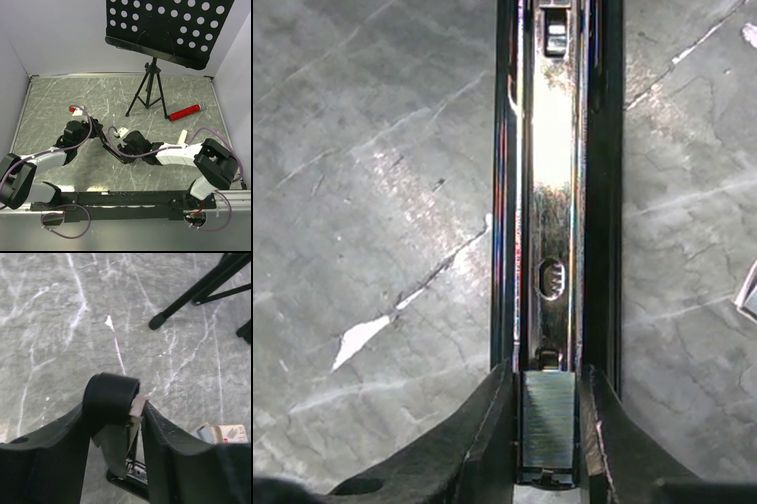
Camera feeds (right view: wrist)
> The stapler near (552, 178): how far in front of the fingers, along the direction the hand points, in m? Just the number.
0.026
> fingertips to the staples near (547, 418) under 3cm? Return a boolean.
true
